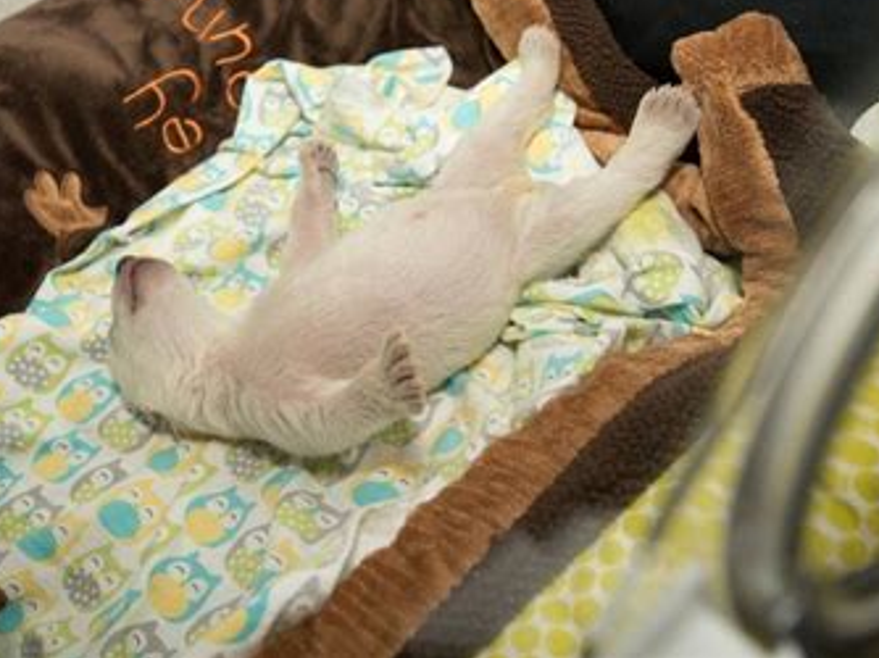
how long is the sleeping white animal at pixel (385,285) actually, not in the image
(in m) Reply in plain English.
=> Around 0.39 m long.
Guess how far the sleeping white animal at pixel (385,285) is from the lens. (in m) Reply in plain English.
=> Maybe 1.28 m.
